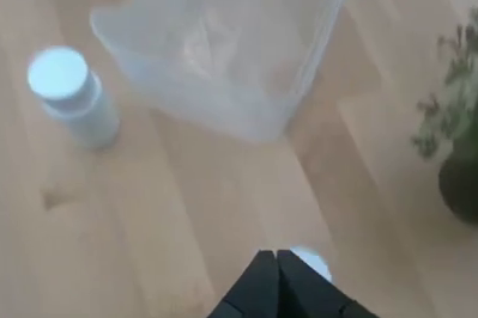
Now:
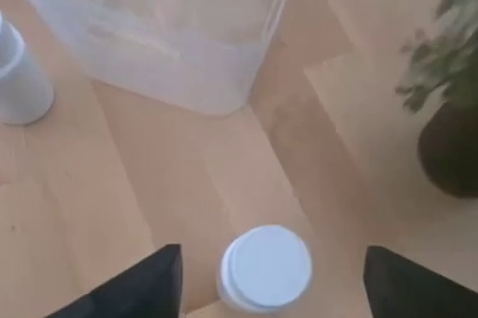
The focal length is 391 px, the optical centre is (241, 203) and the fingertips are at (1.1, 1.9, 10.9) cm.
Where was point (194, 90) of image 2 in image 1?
[238, 123]
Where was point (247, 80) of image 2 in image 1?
[284, 117]
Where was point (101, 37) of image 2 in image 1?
[163, 82]
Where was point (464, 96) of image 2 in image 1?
[469, 149]
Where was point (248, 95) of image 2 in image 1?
[284, 127]
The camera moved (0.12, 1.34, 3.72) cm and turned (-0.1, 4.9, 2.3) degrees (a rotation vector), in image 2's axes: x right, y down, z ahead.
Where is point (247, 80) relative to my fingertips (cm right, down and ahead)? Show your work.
In image 1: (284, 117)
Lens distortion: small
Without the rotation = (284, 117) rotated by (0.1, -4.9, -2.3) degrees = (247, 116)
Shift in y = 116 - 80 = 36 px
Pixels from centre = 116 - 203 = -87 px
Depth = (focal length * move down - pixels from centre * move ahead) / shift = (391 * 1.34 - (-87) * 3.72) / 36 = (523.94 - (-323.64)) / 36 = 847.58 / 36 = 23.5 cm
Right of the camera = (x - centre x) * depth / focal length = (247 - 241) * 23.5 / 391 = 0.4 cm
Down from the camera = (y - centre y) * depth / focal length = (80 - 203) * 23.5 / 391 = -7.4 cm
Offset = (right, down, depth) - fingertips = (0.4, -7.4, 23.5) - (1.1, 1.9, 10.9) = (-0.7, -9.3, 12.6) cm
Would the fingertips close on that exact spot? no
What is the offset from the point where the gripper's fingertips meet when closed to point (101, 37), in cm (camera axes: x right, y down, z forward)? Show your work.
In image 1: (163, 82)
Lens distortion: small
Without the rotation = (163, 82) rotated by (0.1, -4.9, -2.3) degrees = (123, 83)
Shift in y = 83 - 37 = 46 px
Pixels from centre = 83 - 203 = -120 px
Depth = (focal length * move down - pixels from centre * move ahead) / shift = (391 * 1.34 - (-120) * 3.72) / 46 = (523.94 - (-446.4)) / 46 = 970.34 / 46 = 21.1 cm
Right of the camera ~ -7.7 cm
Down from the camera ~ -9.0 cm
Offset = (right, down, depth) - fingertips = (-7.7, -9.0, 21.1) - (1.1, 1.9, 10.9) = (-8.8, -10.9, 10.2) cm
Would the fingertips close on that exact spot? no
